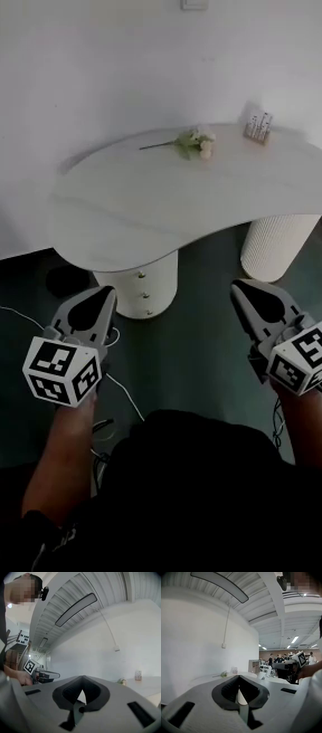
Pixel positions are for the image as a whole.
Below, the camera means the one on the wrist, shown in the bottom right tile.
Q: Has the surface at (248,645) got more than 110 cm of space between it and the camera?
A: yep
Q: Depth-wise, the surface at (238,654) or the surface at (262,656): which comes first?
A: the surface at (238,654)
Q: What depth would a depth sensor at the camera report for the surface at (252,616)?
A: 157 cm
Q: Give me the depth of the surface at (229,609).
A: 109 cm
